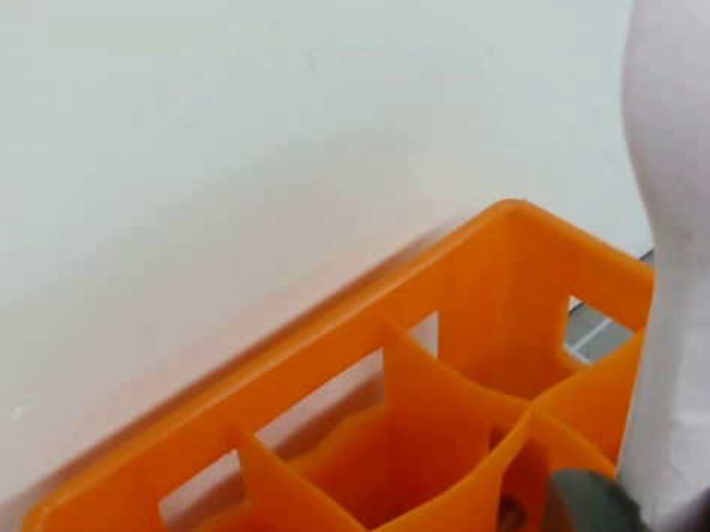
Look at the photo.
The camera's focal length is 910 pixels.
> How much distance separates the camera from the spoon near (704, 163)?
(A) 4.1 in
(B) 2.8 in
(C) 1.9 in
A
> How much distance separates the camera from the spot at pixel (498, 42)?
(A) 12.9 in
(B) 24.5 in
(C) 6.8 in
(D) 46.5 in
A
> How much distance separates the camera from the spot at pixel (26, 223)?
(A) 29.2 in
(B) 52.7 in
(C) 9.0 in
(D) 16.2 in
C
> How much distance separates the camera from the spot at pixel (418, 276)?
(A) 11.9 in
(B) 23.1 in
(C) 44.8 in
A
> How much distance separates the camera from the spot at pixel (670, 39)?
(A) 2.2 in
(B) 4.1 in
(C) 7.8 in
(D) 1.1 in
B
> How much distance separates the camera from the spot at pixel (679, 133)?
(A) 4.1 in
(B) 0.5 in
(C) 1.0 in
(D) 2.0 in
A
